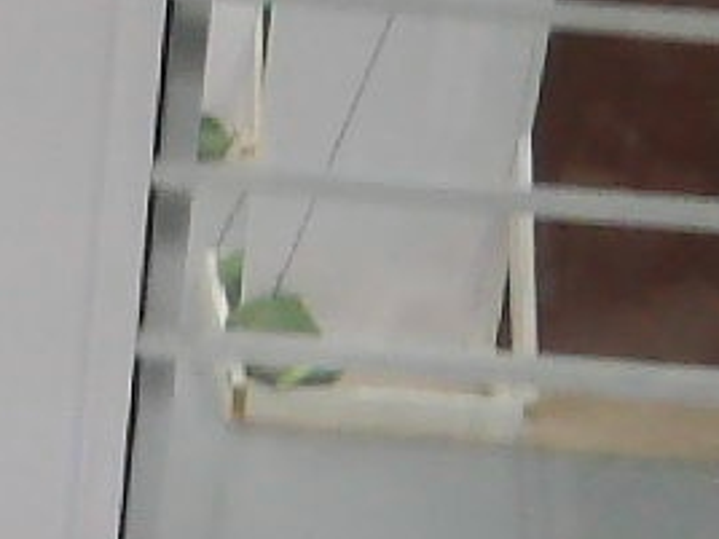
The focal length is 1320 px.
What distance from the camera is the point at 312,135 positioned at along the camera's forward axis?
1.639 ft

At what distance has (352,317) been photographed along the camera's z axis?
1.712ft

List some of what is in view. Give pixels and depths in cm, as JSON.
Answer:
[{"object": "white vertical frame post", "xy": [33, 132], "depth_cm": 47.5}]

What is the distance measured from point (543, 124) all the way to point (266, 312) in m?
0.12

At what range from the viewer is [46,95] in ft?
1.55

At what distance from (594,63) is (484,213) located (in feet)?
0.22

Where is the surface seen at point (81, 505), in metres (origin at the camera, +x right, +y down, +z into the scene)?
(-0.108, 0.093, 0.511)

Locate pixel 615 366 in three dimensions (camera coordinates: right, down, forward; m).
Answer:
(0.097, 0.038, 0.536)

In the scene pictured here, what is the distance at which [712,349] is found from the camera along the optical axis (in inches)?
21.34

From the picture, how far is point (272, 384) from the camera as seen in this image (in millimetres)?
525

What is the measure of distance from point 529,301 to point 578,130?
0.07 metres

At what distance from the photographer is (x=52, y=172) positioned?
47.9cm

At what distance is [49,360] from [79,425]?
1.12 inches

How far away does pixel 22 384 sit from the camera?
0.50 m

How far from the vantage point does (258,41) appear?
48.6cm
